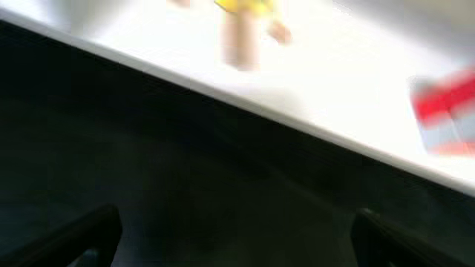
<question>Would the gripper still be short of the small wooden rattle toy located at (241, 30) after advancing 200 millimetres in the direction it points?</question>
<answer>no</answer>
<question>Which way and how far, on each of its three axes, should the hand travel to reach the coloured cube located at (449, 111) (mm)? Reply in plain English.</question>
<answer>Move the gripper 157 millimetres to the right, 4 millimetres up and 97 millimetres forward.</answer>
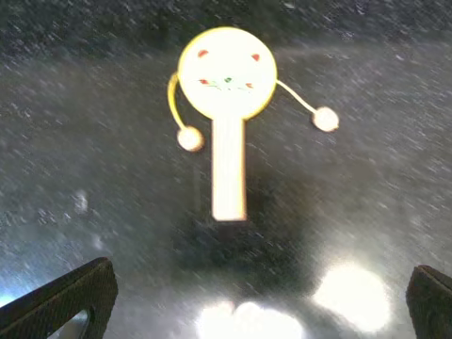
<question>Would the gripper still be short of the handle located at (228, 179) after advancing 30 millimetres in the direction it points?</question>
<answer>yes</answer>
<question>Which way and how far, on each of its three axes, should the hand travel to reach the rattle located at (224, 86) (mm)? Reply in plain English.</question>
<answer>Move the gripper 22 millimetres to the left, 37 millimetres up and 91 millimetres forward.</answer>
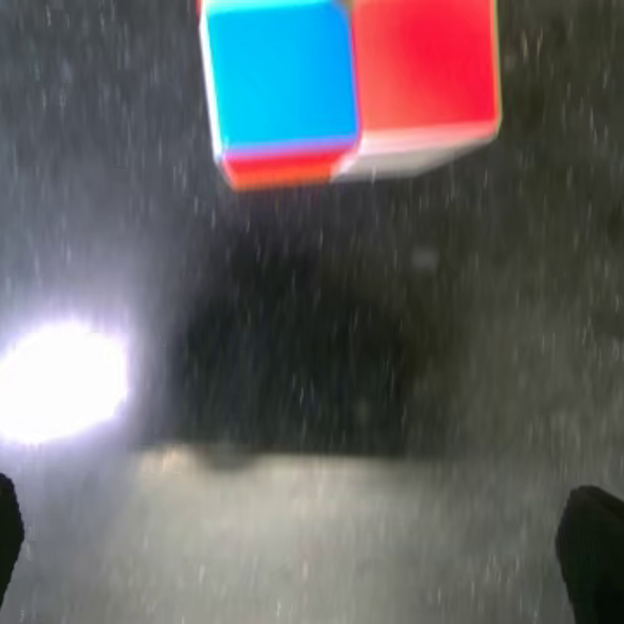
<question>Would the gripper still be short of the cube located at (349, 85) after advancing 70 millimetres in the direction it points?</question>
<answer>no</answer>
